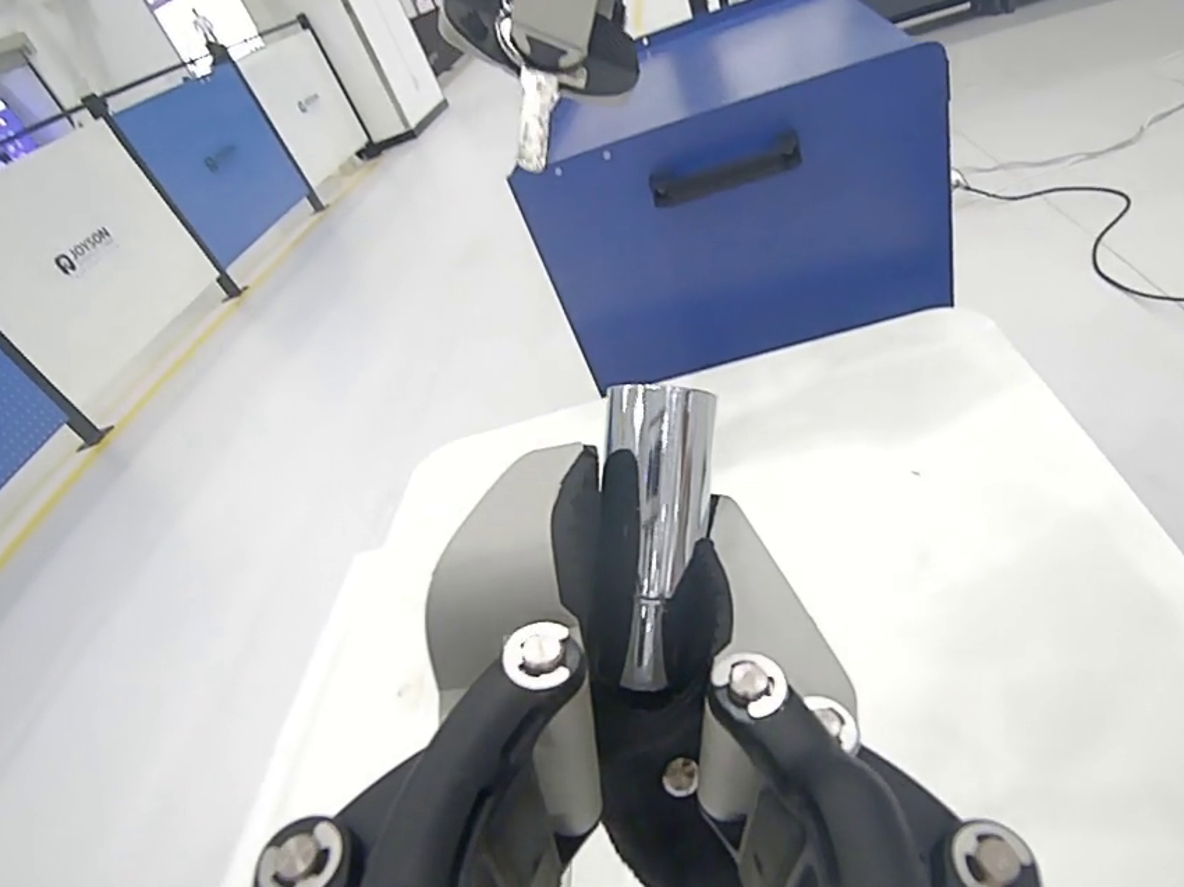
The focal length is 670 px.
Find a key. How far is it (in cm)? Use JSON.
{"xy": [534, 126], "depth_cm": 18.1}
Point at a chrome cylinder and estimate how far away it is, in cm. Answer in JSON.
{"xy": [651, 522], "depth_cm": 10.6}
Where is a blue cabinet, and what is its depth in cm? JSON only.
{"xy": [762, 198], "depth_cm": 63.9}
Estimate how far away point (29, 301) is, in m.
2.768
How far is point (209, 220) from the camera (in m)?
3.866
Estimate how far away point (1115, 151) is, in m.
1.984
